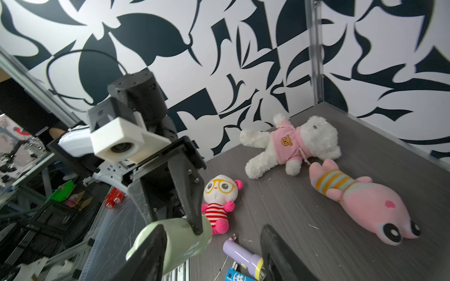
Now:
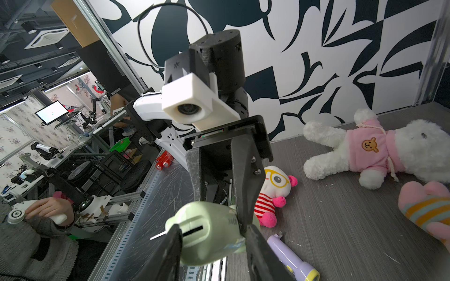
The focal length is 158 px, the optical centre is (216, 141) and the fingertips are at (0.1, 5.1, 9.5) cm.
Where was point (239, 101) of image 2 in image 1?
[167, 128]
